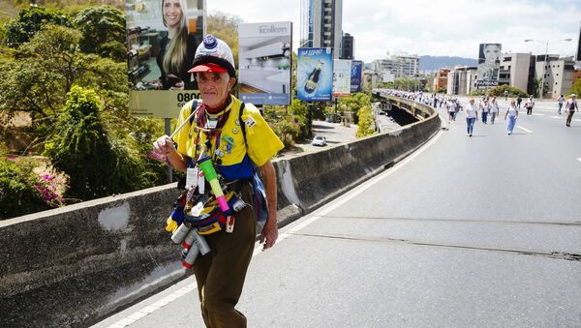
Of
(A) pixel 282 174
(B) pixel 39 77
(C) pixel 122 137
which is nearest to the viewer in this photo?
(A) pixel 282 174

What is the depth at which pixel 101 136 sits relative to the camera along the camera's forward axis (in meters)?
8.95

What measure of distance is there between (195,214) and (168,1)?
6569 mm

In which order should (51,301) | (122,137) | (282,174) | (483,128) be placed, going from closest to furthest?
1. (51,301)
2. (282,174)
3. (122,137)
4. (483,128)

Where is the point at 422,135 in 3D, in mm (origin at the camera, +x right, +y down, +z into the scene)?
(5863, -1246, 21859)

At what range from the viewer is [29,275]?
11.6ft

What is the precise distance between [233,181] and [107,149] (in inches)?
262

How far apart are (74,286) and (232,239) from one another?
1.67 meters

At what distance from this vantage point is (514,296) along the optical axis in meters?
4.52

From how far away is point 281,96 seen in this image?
4025 cm

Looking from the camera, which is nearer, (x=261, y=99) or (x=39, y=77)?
(x=39, y=77)

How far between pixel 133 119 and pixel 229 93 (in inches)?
392

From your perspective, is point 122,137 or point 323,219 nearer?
point 323,219

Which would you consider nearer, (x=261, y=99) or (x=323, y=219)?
(x=323, y=219)

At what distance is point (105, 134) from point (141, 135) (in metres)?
2.84

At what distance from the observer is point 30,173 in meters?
7.96

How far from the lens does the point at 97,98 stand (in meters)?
8.99

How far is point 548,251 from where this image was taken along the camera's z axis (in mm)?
5867

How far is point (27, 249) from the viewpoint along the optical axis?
3.54 m

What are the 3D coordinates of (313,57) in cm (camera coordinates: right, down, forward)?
(263, -1232, 5700)

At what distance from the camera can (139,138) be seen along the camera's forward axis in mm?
11727

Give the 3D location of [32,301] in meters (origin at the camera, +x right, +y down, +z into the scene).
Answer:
(-1.83, 0.97, 3.49)

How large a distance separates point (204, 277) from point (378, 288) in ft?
7.10
